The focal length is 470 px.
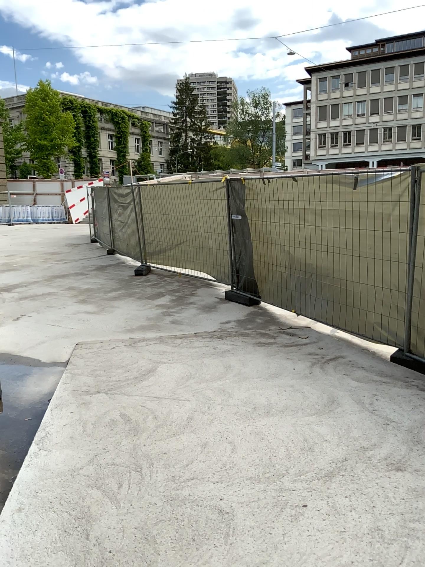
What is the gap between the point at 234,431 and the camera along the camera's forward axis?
10.5 feet

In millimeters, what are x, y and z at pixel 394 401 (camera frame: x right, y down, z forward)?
(1406, 927, 3672)

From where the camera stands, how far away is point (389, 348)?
16.4 ft

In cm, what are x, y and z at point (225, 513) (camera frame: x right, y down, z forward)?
(6, 114, 232)

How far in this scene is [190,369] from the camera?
14.9 ft

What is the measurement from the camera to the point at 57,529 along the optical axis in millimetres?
2232

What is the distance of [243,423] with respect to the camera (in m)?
3.35

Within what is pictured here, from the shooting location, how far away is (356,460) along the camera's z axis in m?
2.81

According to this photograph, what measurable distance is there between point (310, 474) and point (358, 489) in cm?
28

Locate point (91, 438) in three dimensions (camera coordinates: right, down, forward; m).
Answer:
(-0.83, 1.05, 3.18)

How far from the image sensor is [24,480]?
2.66 metres

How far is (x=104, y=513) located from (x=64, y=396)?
5.82 feet

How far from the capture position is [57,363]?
481 centimetres

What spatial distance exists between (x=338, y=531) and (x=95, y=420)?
193 cm

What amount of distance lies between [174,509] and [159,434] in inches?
34.0

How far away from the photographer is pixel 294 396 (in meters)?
3.82
